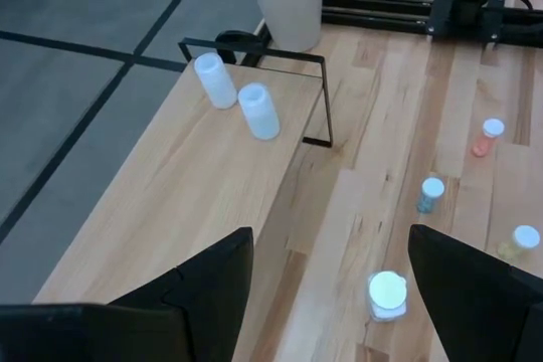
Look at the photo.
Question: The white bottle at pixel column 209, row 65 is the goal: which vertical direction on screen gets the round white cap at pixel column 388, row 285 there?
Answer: up

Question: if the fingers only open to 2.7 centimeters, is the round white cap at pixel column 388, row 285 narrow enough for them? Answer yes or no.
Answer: No

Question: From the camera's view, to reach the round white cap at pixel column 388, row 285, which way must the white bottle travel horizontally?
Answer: right

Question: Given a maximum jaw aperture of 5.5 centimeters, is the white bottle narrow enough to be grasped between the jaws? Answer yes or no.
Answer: Yes

